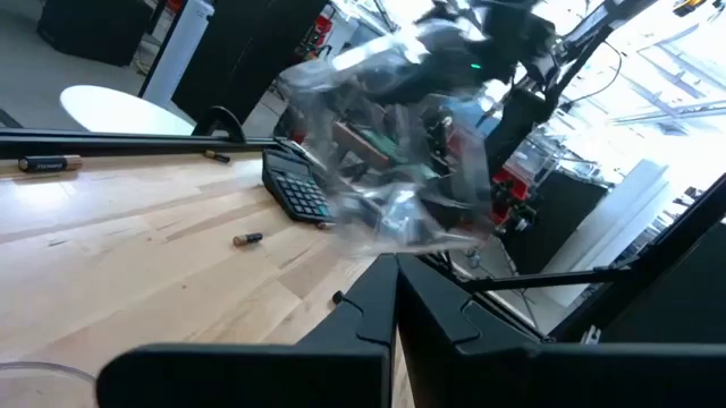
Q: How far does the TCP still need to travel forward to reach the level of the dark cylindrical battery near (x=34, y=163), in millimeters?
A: ~225 mm
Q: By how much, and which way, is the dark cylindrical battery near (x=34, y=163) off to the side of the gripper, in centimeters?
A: 31.1 cm left
